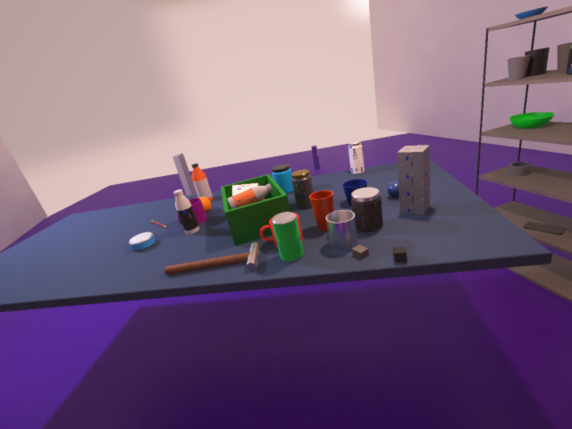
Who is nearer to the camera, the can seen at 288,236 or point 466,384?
the can seen at 288,236
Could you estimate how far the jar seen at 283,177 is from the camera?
1.25 m
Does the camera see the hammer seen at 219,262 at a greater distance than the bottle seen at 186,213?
no
